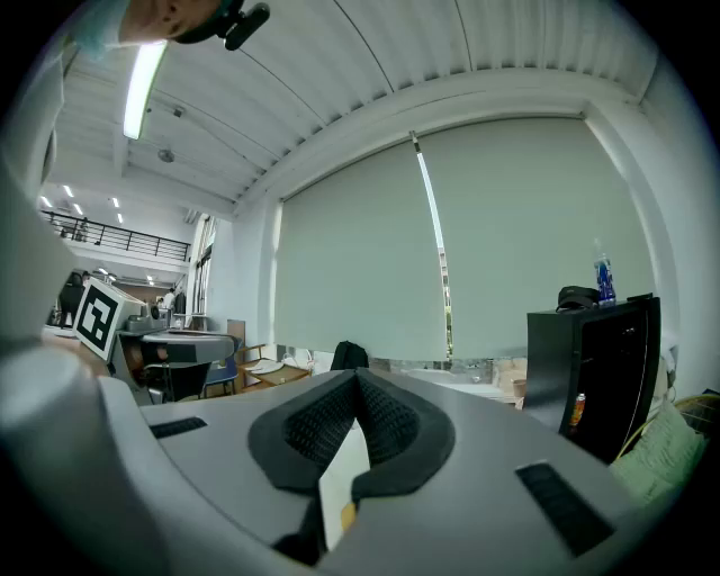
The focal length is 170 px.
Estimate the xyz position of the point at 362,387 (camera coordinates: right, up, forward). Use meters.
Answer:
(0.001, -0.066, 0.096)

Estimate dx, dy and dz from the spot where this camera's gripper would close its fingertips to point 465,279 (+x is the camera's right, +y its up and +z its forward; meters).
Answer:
(0.653, 0.074, 0.845)

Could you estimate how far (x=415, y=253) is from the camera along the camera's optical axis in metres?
1.142

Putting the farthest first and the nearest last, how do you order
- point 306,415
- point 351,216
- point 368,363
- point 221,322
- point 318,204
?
point 221,322, point 318,204, point 351,216, point 368,363, point 306,415

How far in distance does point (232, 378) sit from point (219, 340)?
73.53 inches

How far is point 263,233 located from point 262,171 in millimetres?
925

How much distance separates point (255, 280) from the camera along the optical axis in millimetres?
1701

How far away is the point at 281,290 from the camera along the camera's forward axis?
1750 millimetres

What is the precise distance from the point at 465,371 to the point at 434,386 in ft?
5.489

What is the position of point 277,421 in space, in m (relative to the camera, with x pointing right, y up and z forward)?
(-0.032, -0.053, 0.050)

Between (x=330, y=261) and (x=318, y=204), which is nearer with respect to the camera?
(x=330, y=261)

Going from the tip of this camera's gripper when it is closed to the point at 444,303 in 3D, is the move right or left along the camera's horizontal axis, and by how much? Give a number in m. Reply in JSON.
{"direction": "right", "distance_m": 0.546}

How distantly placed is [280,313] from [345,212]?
1.242 m

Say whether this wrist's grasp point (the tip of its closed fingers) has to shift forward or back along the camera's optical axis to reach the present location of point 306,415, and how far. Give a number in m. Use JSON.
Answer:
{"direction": "back", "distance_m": 0.044}

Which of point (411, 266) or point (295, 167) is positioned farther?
point (295, 167)

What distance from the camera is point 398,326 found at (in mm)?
1135

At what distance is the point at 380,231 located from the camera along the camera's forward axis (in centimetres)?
128.7

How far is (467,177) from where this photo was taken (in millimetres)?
998

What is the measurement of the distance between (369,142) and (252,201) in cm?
183.9

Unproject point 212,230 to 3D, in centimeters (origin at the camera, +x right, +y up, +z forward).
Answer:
(-421.3, 150.1, 378.8)

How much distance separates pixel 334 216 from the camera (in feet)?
5.023

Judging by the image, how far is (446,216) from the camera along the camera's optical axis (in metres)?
1.054

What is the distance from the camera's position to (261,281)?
171.5 centimetres

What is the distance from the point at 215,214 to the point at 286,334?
2217 mm

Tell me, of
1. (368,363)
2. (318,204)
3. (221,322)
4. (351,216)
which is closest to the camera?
(368,363)

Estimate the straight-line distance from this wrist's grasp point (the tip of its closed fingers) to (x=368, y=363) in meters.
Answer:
1.171

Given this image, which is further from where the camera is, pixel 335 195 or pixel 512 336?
pixel 335 195
